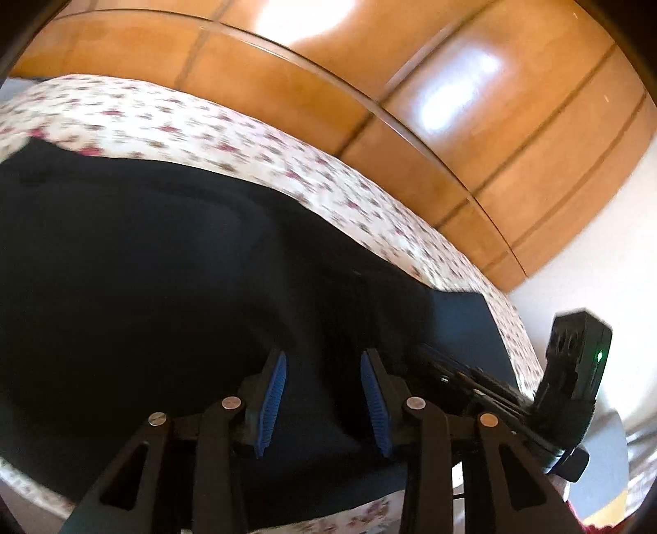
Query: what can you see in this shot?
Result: a black cloth on a flowery sheet, a shiny brown panelled surface behind it, a pale wall, and black robot grippers.
Query: Report the depth value at pixel (123,253). Measure in m. Roughly is fine. Digits only.
Result: 0.11
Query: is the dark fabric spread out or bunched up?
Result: spread out mostly flat
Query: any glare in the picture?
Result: yeah, bright reflections on the brown panels
Query: Is the separation between the floral bed near (230,135) and the camera under 0.1 m? (Y/N)
Result: N
